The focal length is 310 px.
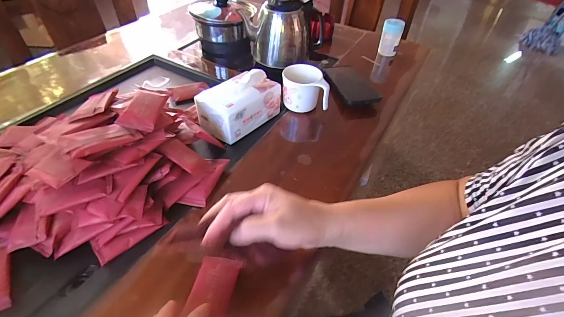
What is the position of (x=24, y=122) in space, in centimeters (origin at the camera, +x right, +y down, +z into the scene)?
(-46.3, -6.5, 55.0)

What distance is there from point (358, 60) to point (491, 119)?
1.636 meters

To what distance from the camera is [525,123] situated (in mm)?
1887

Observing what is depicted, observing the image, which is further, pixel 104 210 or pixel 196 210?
pixel 196 210

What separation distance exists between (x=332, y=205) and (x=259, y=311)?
0.471 ft

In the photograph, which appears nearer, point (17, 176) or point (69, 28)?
point (17, 176)

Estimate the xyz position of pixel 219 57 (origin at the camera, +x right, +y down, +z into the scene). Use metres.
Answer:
(-0.161, -0.261, 0.791)

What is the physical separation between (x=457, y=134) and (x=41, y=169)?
1931mm

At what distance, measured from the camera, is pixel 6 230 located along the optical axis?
1.312 ft

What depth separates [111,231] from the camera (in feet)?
1.286

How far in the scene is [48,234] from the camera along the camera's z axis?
1.268 feet

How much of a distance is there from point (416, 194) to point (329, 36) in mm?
656

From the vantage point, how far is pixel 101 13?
1.047 metres

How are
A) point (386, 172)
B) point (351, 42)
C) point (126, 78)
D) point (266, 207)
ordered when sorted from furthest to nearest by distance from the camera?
1. point (386, 172)
2. point (351, 42)
3. point (126, 78)
4. point (266, 207)

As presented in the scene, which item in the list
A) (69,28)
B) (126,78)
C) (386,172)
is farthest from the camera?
(386,172)

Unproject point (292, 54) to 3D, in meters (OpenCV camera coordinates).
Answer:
(0.024, -0.235, 0.689)

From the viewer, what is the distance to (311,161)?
51.7 centimetres

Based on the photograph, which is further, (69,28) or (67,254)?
(69,28)

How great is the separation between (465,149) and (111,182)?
5.715 ft

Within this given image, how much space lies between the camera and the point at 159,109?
45.2 cm

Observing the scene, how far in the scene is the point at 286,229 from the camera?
0.314 meters

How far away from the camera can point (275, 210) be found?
0.317 m

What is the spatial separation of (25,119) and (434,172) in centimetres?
151.7
